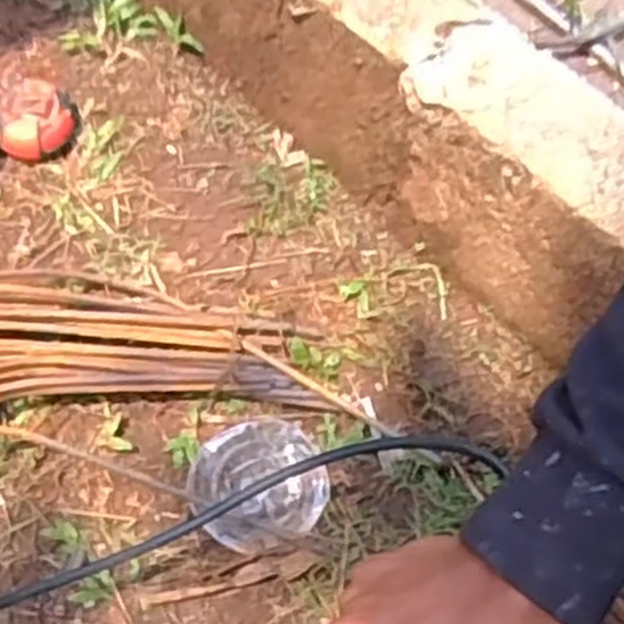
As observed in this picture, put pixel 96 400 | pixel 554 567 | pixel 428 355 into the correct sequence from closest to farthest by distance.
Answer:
pixel 554 567, pixel 96 400, pixel 428 355

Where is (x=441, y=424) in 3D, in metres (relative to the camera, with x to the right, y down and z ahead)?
(0.087, 0.079, 0.626)

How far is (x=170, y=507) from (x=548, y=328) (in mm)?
283

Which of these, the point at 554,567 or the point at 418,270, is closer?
the point at 554,567

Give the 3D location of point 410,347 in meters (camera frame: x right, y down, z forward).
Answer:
(0.067, 0.028, 0.653)

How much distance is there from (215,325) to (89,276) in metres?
0.100

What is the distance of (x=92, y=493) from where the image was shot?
1.854 feet

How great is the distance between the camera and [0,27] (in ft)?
2.420

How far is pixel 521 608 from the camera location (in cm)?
35.4

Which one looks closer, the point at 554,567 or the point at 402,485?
the point at 554,567

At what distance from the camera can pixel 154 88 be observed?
2.378ft

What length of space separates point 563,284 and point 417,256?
116mm

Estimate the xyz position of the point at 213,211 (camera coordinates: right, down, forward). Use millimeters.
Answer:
(-76, -73, 686)

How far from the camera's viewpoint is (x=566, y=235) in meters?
0.582

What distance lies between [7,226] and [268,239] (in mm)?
193

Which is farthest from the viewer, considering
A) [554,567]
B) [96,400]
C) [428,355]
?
[428,355]

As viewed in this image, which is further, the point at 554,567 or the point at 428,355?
the point at 428,355

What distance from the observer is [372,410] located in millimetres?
627

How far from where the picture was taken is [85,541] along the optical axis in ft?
1.800

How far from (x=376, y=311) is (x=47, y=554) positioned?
0.945ft

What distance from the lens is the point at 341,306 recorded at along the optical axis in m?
0.658

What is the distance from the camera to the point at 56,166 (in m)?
0.675

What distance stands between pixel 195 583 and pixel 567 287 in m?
0.301
